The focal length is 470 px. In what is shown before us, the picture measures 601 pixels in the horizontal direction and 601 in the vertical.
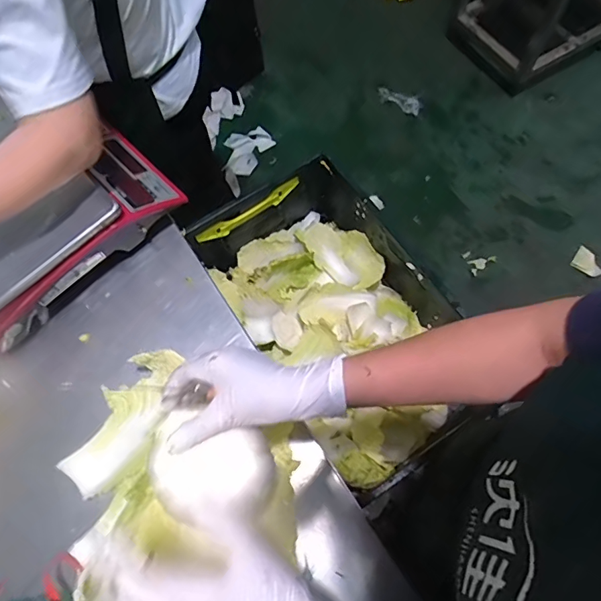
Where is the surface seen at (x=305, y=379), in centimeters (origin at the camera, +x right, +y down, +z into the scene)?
(0.4, 6.5, 38.5)

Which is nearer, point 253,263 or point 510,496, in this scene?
point 510,496

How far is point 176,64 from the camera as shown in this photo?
0.788 metres

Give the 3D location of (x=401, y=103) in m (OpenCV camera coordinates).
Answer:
(0.414, -0.808, 1.916)

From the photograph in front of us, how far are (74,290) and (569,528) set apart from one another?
2.058 ft

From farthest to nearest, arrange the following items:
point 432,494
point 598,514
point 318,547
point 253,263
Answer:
point 253,263
point 432,494
point 318,547
point 598,514

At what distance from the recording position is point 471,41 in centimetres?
205.2

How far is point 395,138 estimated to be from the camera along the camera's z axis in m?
1.759

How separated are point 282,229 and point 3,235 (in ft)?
2.159

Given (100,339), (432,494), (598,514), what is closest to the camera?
(598,514)

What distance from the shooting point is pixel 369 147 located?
1760mm

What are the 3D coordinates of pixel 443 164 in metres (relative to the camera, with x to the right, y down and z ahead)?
(0.532, -0.507, 1.742)

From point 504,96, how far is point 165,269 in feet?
6.971

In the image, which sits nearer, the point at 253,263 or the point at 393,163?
the point at 253,263

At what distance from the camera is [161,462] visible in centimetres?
37.5

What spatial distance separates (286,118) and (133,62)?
48.57 inches

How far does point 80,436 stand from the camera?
2.093ft

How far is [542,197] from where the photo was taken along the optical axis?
5.855 ft

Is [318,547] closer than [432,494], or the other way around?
[318,547]

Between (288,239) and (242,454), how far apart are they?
0.732 metres

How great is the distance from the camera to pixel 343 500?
1.810ft

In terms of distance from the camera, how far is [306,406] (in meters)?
0.380

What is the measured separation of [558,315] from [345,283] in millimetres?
662
